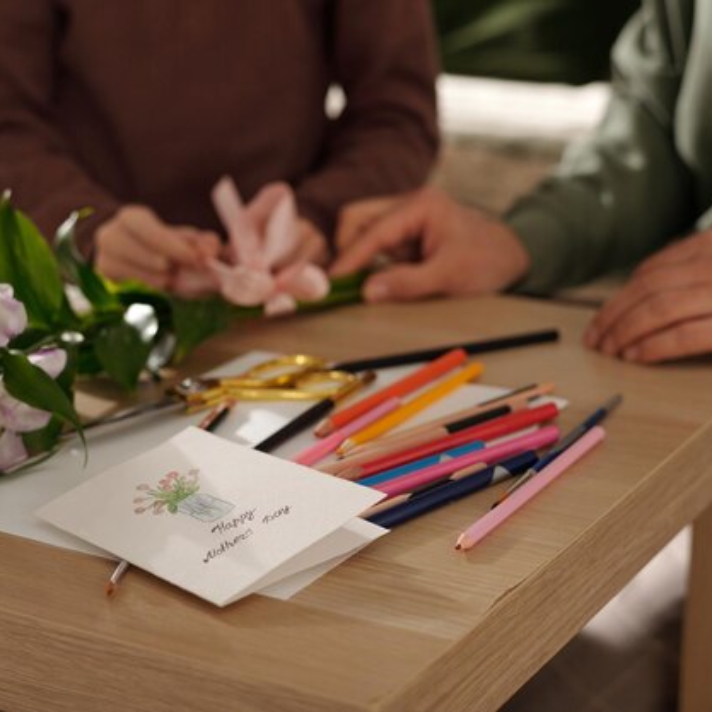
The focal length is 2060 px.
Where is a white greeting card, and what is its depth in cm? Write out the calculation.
Pixel: (210, 514)
Endpoints: (40, 511), (371, 504)
Size in pixels = √((371 − 40)² + (511 − 504)²) = 331 px
True size ≈ 17.5 cm
Depth = focal length × true size ÷ size in pixels = 2060 × 17.5 ÷ 331 = 108.9 cm
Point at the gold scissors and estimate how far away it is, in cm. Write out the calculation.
Pixel: (268, 383)
Endpoints: (173, 391), (354, 374)
Size in pixels = √((354 − 173)² + (391 − 374)²) = 182 px
True size ≈ 11.5 cm
Depth = focal length × true size ÷ size in pixels = 2060 × 11.5 ÷ 182 = 130.2 cm
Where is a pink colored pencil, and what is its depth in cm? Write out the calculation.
Pixel: (468, 460)
Endpoints: (374, 489), (559, 431)
Size in pixels = √((559 − 374)² + (489 − 431)²) = 194 px
True size ≈ 10.9 cm
Depth = focal length × true size ÷ size in pixels = 2060 × 10.9 ÷ 194 = 115.7 cm
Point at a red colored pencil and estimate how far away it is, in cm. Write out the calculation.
Pixel: (455, 441)
Endpoints: (340, 475), (557, 408)
Size in pixels = √((557 − 340)² + (475 − 408)²) = 227 px
True size ≈ 13.3 cm
Depth = focal length × true size ÷ size in pixels = 2060 × 13.3 ÷ 227 = 120.7 cm
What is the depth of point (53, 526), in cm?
110.7
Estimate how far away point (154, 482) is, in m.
1.13
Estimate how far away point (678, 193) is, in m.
1.79
